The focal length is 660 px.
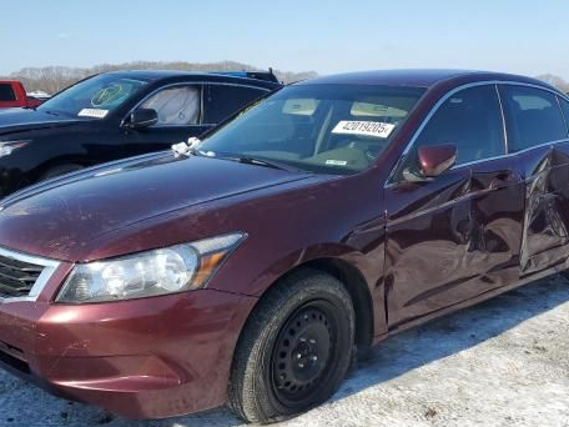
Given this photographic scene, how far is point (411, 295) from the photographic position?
3.37 meters

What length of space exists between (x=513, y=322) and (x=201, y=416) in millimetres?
2273

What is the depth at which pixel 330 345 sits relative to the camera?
10.1 ft

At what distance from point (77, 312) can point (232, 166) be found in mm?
1290

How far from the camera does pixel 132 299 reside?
8.13 feet

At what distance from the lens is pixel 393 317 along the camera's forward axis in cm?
330

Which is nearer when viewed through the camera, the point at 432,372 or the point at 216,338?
the point at 216,338

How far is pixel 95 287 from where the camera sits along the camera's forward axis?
8.17 ft

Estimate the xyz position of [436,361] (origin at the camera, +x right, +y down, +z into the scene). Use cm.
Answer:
(85, 83, 366)

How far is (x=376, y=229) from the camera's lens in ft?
10.3

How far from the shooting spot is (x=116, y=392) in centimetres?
251

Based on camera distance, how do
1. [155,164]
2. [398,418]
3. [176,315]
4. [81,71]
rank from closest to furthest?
[176,315] → [398,418] → [155,164] → [81,71]

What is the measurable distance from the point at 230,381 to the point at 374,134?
1.53 metres

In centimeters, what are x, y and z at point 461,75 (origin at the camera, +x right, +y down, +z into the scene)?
(107, -84, 403)

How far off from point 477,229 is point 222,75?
3.86 metres

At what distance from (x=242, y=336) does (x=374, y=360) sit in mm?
1223

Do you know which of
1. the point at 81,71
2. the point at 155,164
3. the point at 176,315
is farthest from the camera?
the point at 81,71

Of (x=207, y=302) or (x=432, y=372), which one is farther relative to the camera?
(x=432, y=372)

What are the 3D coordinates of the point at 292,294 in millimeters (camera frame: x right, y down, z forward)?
(35, 342, 2785)

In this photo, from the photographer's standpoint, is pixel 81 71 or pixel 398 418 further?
pixel 81 71

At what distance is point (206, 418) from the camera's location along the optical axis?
3014 millimetres

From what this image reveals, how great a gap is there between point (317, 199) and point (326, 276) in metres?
0.35

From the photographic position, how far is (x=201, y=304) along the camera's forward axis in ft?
8.32
